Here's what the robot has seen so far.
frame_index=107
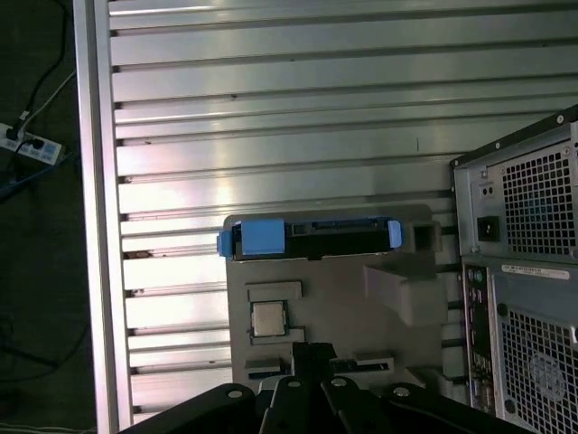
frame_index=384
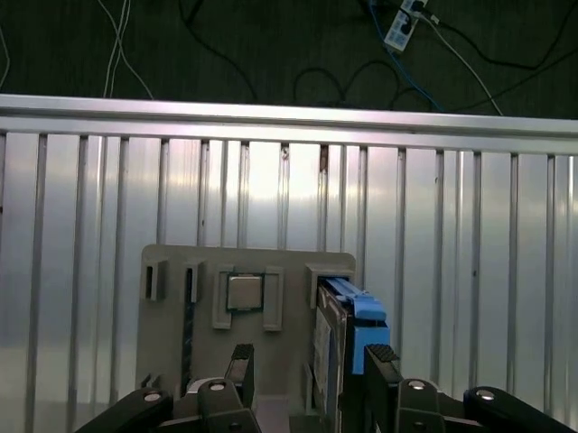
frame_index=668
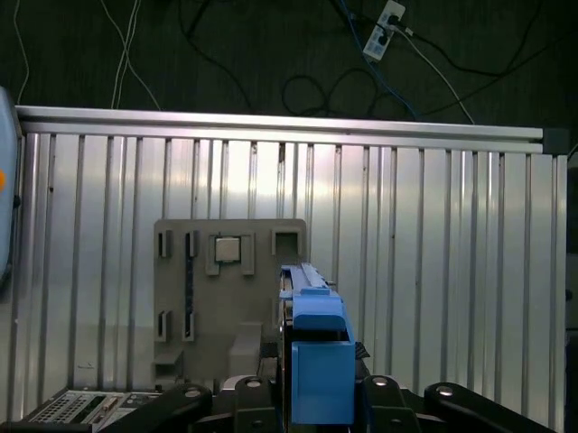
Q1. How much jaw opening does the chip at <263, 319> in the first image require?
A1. About 0.033 meters

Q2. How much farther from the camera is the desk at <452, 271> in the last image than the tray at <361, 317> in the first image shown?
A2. 0.143 meters

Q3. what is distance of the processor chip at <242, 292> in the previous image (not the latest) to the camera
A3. About 0.337 meters

